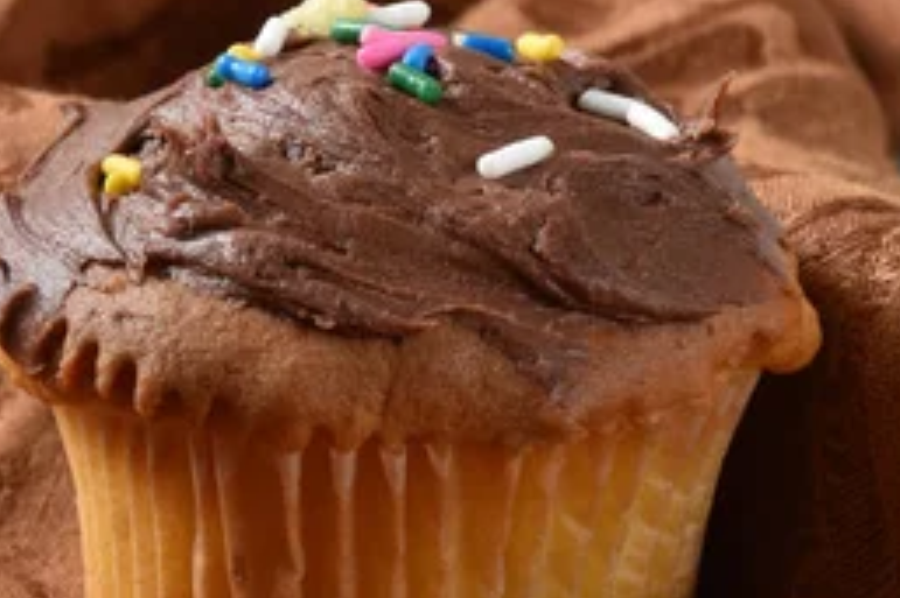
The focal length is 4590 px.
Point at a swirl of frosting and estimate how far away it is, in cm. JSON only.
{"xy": [397, 218], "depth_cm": 39.2}
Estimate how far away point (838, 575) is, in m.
0.414
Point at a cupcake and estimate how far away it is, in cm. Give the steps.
Position in the image: (390, 382)
Opposite edges: (89, 557), (740, 187)
Span in pixels = sqrt((740 - 89)^2 + (557 - 187)^2) = 749 px
Physical span: about 6.5 cm
Depth = focal length * physical span / span in pixels = 4590 * 6.5 / 749 = 39.8 cm
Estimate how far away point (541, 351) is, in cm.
38.7
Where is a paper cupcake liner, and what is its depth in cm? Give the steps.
Position in the image: (386, 585)
Opposite edges: (92, 592), (695, 571)
Span in pixels = sqrt((695 - 92)^2 + (592 - 571)^2) = 603 px
Physical span: about 5.3 cm
Depth = focal length * physical span / span in pixels = 4590 * 5.3 / 603 = 40.3 cm
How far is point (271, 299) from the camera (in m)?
0.388
